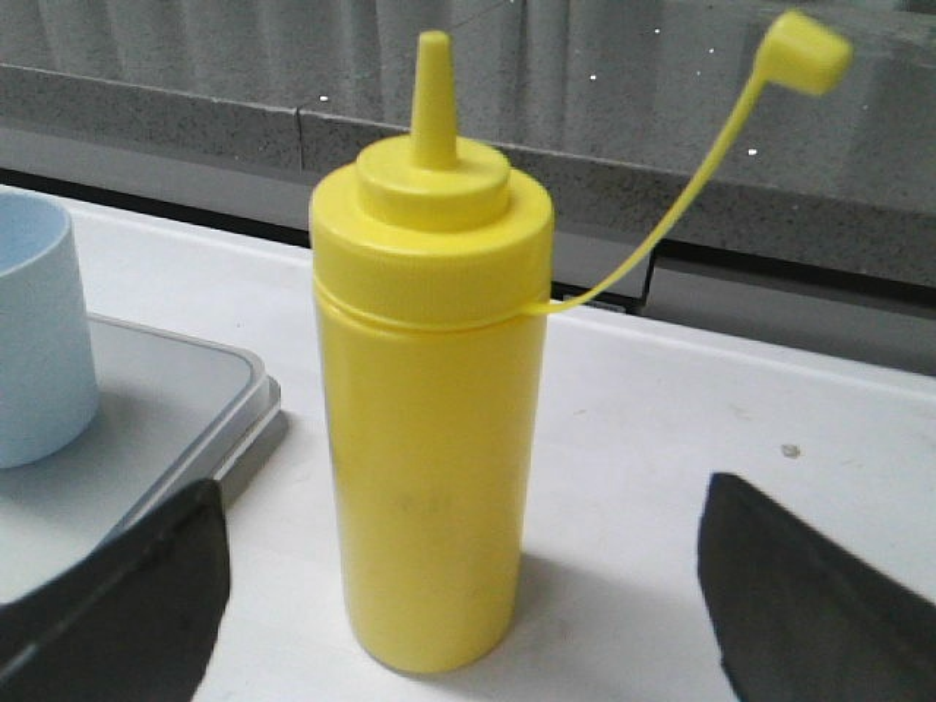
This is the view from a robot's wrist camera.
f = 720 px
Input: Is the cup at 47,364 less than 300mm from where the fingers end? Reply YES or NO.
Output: YES
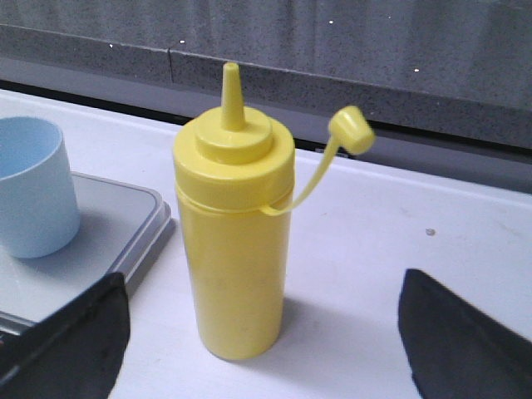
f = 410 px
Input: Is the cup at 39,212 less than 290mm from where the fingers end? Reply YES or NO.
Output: YES
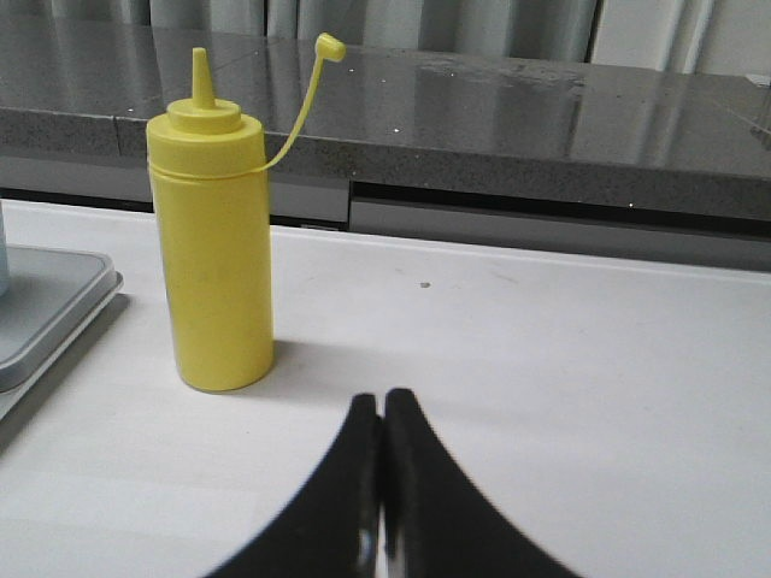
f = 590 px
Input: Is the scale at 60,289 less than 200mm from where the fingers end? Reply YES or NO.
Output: NO
